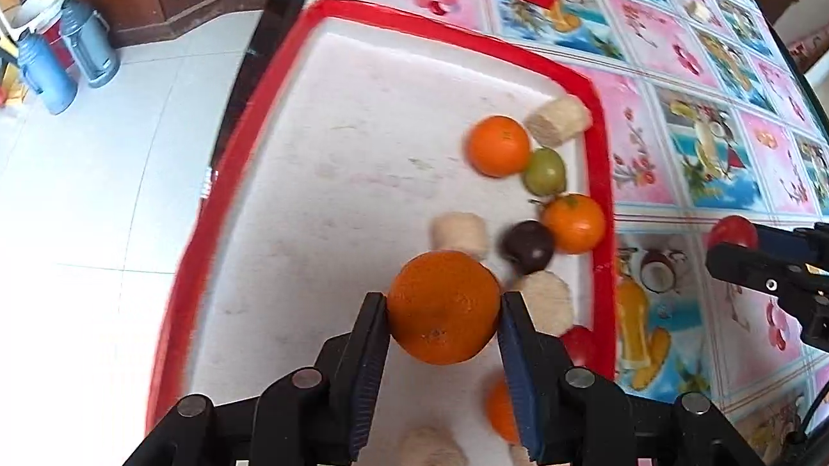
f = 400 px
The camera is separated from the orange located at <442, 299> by 4.2in.
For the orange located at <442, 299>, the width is 1.3in.
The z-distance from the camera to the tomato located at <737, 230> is 6.2in.
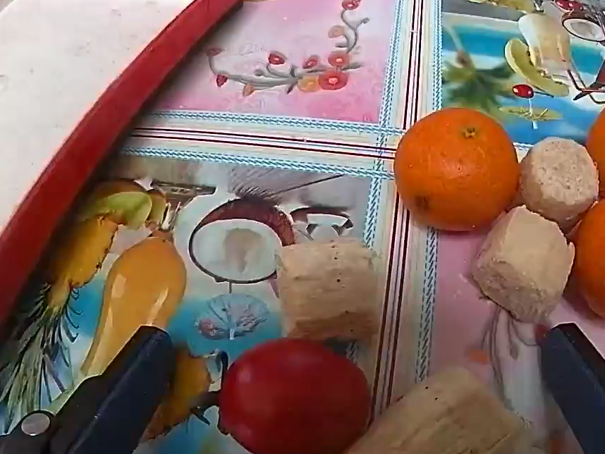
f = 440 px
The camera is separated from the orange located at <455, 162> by 4.4in.
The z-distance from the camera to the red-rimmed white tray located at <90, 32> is 7.4in.
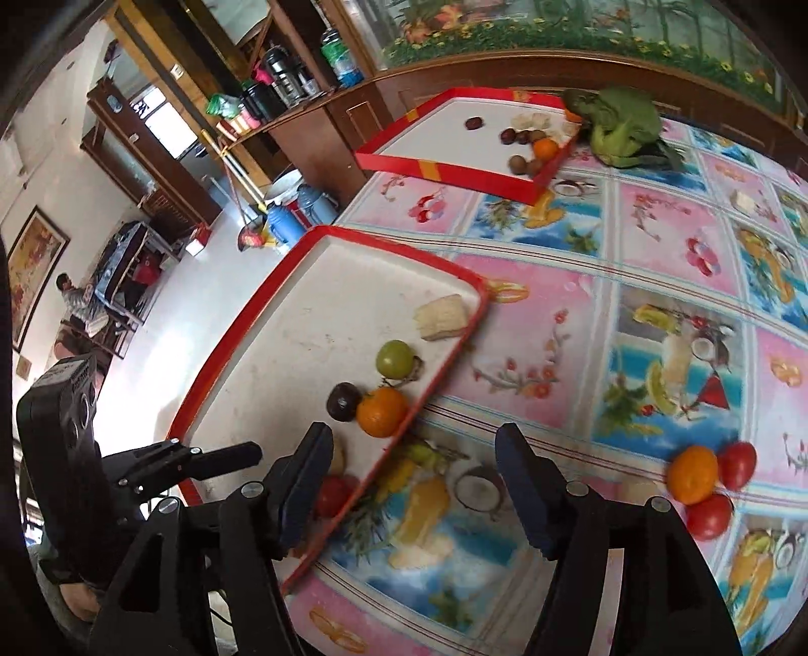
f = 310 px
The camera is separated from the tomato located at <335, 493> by 7.2in.
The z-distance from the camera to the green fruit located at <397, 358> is 8.5in.
